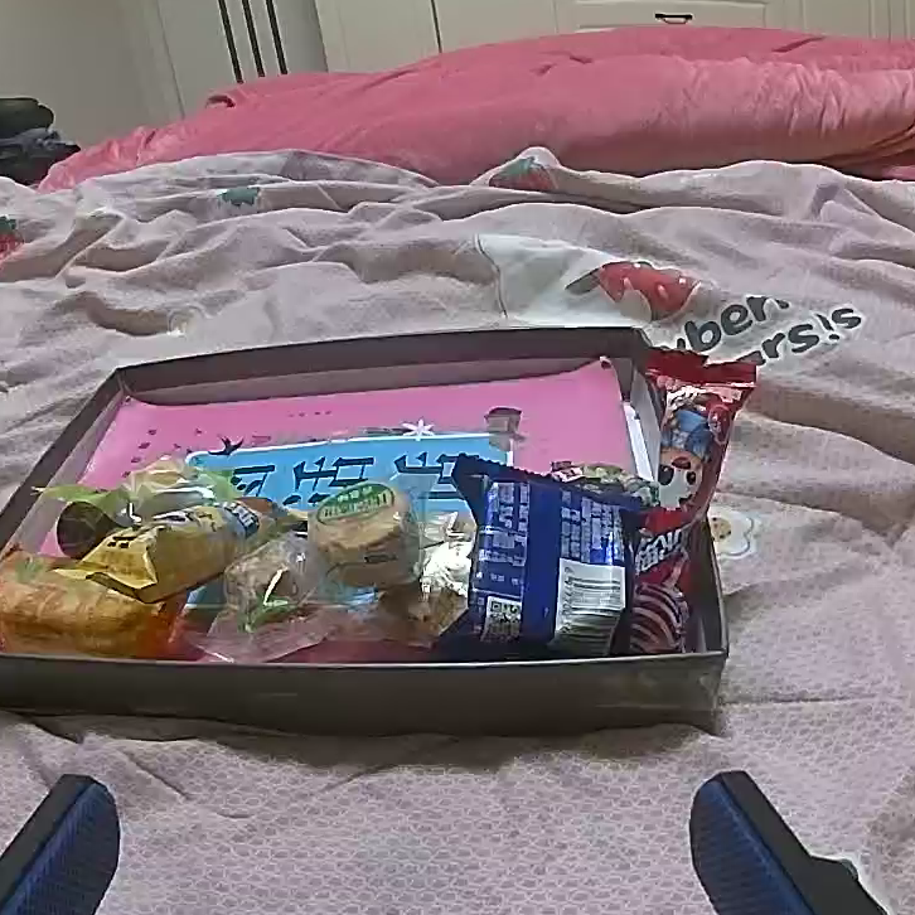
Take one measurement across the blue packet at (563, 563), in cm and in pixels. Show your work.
Physical size ≈ 5.1 cm
Edges: (472, 557), (632, 569)
Size in the image = √((632 − 472)² + (569 − 557)²) = 160 px
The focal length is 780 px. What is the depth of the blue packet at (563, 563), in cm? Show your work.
Distance from the camera = focal length × physical size / size in the image = 780 × 5.1 / 160 = 24.9 cm
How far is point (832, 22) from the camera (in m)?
1.86
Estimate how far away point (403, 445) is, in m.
0.37
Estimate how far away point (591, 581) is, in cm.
23.2
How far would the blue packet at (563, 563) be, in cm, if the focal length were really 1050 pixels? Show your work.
Distance from the camera = focal length × physical size / size in the image = 1050 × 5.1 / 160 = 33.5 cm
